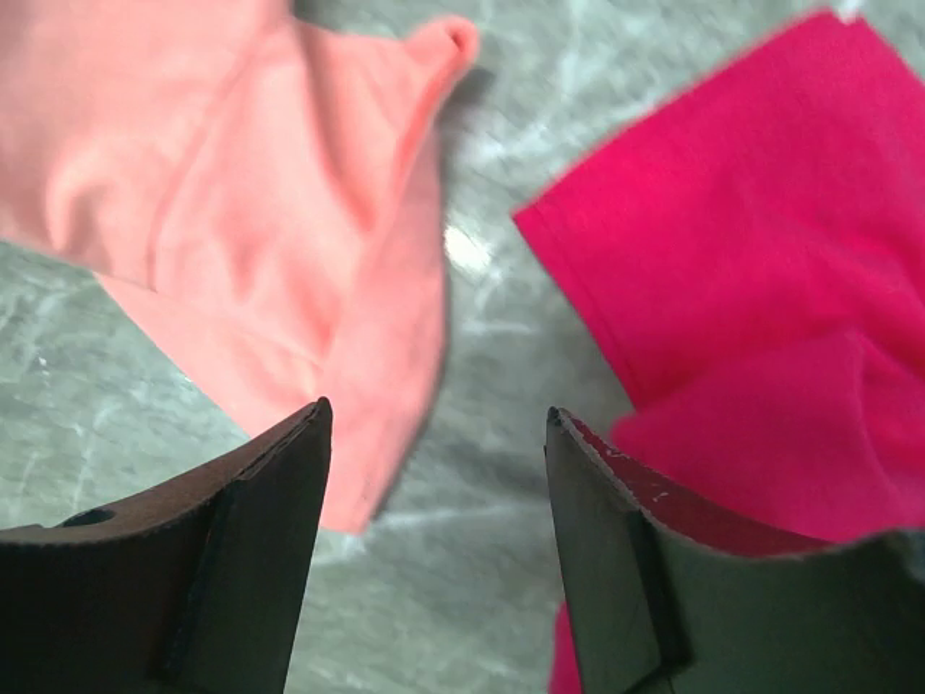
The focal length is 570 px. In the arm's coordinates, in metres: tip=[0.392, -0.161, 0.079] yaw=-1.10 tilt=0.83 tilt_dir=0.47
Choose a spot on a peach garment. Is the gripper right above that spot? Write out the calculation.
Peach garment: at (276, 217)
Where the gripper would land: (446, 387)
Error right in the image ≈ -0.065 m
Error up in the image ≈ 0.064 m
Image right, in the arm's axes = (cos(yaw), sin(yaw)) = (cos(-1.10), sin(-1.10)) = (0.454, -0.891)
Image up, in the arm's axes = (-sin(yaw), cos(yaw)) = (0.891, 0.454)
Move = error right * image right + error up * image up = -0.065 * (0.454, -0.891) + 0.064 * (0.891, 0.454) = (0.028, 0.087) m
Goal = tip + move = (0.392, -0.161) + (0.028, 0.087) = (0.420, -0.074) m
Distance to move = sqrt(0.028^2 + 0.087^2) = 0.091 m
Lined up (within 0.02 m)? 0.091 >= 0.02, so no
